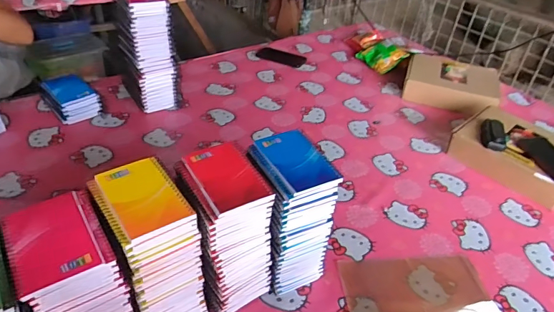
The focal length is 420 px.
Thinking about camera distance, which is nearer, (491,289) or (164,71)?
(491,289)

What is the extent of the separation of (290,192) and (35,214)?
0.311 metres

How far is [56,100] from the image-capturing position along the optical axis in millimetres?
1054

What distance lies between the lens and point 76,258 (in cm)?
46.9

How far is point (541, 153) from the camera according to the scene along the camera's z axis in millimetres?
1086

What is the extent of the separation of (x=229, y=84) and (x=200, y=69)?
13.2 centimetres

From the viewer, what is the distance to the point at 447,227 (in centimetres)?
86.3

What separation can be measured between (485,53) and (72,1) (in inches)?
73.00

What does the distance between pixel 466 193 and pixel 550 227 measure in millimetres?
183

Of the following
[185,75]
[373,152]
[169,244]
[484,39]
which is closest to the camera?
[169,244]

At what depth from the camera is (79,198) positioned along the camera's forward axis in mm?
541

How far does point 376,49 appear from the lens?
1.437m

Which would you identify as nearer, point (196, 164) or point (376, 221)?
point (196, 164)

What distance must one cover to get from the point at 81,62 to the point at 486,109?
83.36 inches

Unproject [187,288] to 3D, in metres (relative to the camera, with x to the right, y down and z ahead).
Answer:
(-0.128, 0.189, 0.613)

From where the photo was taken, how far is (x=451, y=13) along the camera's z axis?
1.508 m

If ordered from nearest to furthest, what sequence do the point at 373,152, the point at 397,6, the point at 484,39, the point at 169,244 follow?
1. the point at 169,244
2. the point at 373,152
3. the point at 484,39
4. the point at 397,6

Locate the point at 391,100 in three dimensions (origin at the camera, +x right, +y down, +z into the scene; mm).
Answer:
(349, -169, 1245)

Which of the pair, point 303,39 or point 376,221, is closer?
point 376,221

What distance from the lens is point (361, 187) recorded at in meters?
0.932

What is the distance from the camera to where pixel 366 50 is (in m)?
1.475

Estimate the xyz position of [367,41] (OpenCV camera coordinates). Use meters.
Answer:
(0.330, -0.417, 1.491)

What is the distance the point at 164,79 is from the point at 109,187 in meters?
0.608
